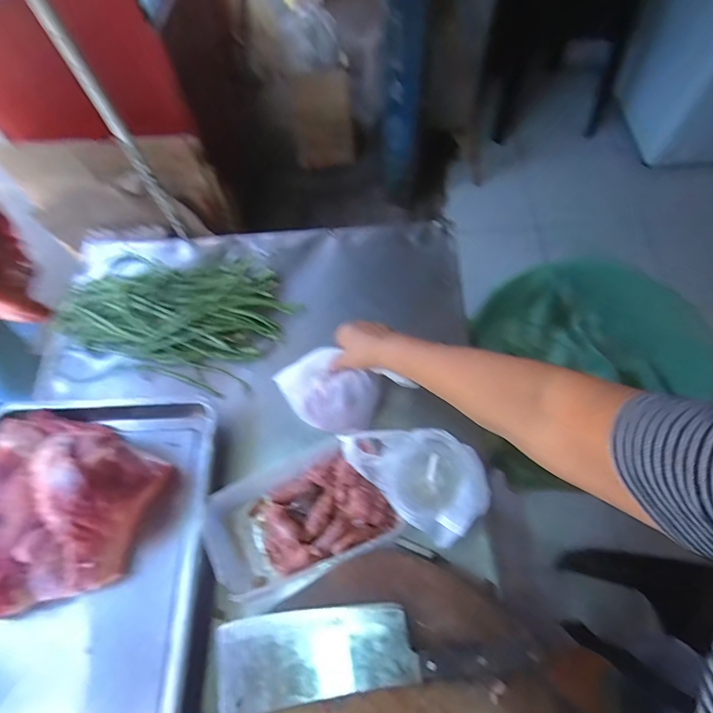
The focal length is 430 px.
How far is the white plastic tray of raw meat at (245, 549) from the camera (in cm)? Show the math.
Edges: (242, 611), (403, 521)
Real size ≈ 26.7 cm
Size in pixels = √((403 - 242)² + (611 - 521)²) = 184 px
Distance = focal length × real size / size in pixels = 430 × 26.7 / 184 = 62.4 cm
